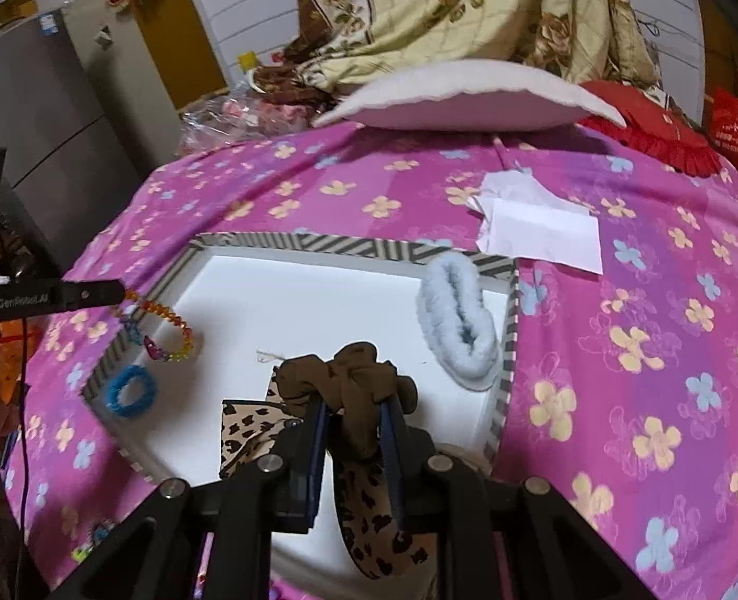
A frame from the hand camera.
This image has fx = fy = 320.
pixel [216, 193] minus pixel [532, 331] depth: 30.0 cm
pixel [286, 351] minus pixel [552, 334] depth: 4.7 cm
pixel [332, 156] minus pixel [254, 387] depth: 26.2 cm
sensor-to-pixel [223, 94] distance: 79.4 cm
